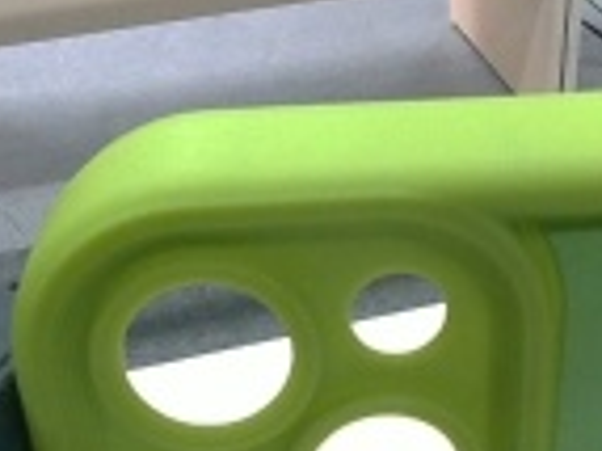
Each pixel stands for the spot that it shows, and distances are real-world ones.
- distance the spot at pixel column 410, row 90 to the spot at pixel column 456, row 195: 193 centimeters
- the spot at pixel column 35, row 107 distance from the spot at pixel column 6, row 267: 59 centimeters
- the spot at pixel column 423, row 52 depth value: 208 centimeters
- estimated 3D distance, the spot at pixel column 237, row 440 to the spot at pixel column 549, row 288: 3 centimeters
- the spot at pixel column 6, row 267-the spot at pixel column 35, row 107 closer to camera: The spot at pixel column 6, row 267
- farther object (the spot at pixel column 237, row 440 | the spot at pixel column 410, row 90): The spot at pixel column 410, row 90
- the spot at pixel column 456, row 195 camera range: 6 centimeters
